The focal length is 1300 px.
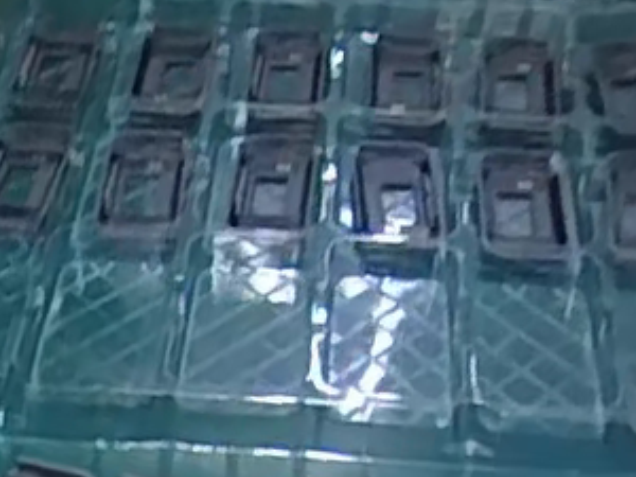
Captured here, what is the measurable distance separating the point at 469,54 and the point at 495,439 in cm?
25.5

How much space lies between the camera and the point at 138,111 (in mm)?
631

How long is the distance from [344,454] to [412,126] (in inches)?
7.94

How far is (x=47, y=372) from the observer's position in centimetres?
51.6

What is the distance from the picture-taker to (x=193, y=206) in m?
0.57

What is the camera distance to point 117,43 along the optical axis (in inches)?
26.30

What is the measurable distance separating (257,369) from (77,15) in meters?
0.26

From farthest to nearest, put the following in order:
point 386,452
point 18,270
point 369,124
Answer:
1. point 369,124
2. point 18,270
3. point 386,452

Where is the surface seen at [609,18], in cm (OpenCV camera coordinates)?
(15.0, -11.3, 69.0)

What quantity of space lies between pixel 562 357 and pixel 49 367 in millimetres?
208

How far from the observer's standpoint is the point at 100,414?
1.605 ft

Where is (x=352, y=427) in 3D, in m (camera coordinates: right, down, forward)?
(0.013, 0.072, 0.490)

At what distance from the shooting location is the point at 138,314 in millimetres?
545

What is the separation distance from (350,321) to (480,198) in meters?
0.10

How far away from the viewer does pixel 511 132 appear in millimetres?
621

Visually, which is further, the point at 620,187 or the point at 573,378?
the point at 620,187

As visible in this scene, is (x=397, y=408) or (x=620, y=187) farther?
(x=620, y=187)

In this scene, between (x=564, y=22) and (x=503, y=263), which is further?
(x=564, y=22)

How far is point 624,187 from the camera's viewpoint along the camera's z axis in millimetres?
603

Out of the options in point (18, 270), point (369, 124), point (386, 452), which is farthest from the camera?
point (369, 124)

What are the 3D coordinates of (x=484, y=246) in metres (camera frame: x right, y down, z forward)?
(0.071, 0.004, 0.561)

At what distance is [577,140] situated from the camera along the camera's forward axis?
62.1 cm

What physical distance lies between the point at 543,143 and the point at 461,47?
87 millimetres
